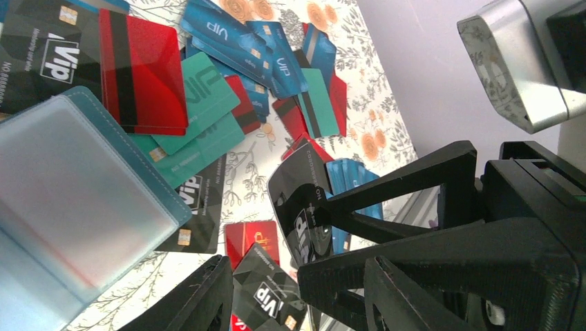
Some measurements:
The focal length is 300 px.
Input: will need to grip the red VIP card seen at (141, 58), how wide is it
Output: I'd estimate 55 millimeters.
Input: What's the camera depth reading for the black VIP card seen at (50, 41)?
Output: The camera is 182 millimeters from the black VIP card seen at (50, 41).
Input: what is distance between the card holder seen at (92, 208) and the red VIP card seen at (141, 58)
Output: Roughly 115 millimeters.
